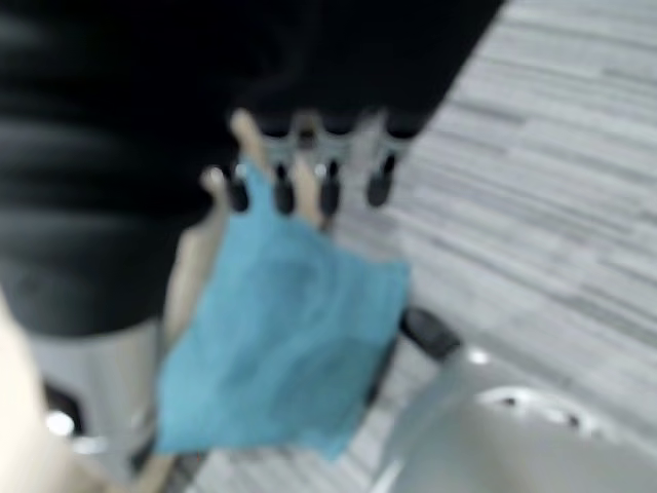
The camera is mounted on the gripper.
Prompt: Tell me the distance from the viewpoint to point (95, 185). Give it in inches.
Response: Around 2.5 inches.

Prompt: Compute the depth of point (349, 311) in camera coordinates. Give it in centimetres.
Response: Depth: 44.2 centimetres.

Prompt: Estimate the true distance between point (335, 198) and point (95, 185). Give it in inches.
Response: Close to 4.4 inches.

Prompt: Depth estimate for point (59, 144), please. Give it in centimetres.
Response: It's 5.8 centimetres away.

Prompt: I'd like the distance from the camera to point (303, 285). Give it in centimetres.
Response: About 40.3 centimetres from the camera.

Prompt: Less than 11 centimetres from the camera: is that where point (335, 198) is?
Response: nope

